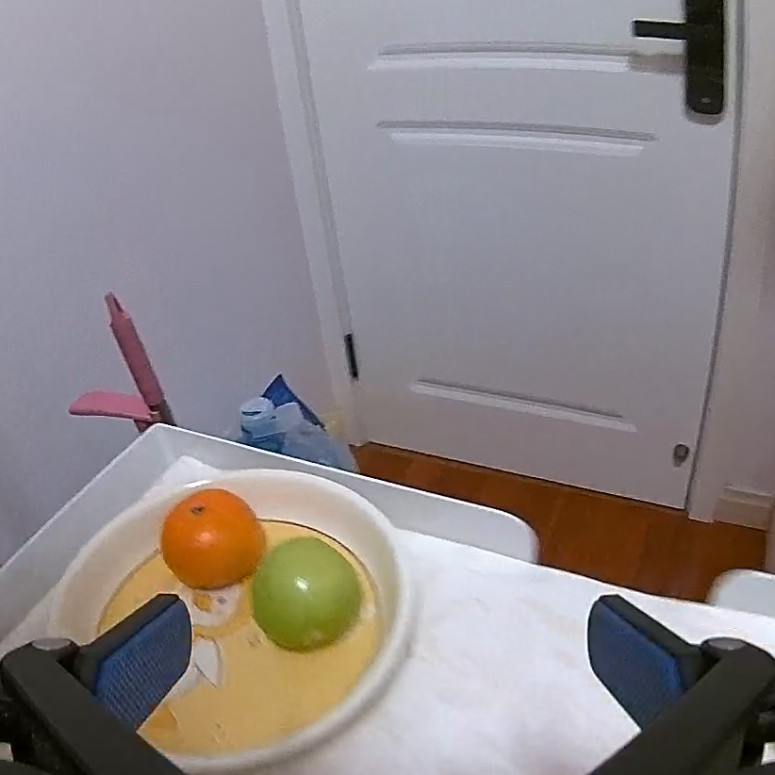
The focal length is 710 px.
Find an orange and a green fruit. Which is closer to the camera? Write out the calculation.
Orange: at (210, 533), depth ≈ 37.5 cm
Green fruit: at (305, 592), depth ≈ 33.4 cm
Depths: 33.4 < 37.5
Answer: green fruit
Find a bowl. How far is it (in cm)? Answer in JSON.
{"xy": [299, 499], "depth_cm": 42.1}
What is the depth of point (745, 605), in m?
0.33
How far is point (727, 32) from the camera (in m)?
0.81
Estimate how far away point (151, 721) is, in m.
0.32
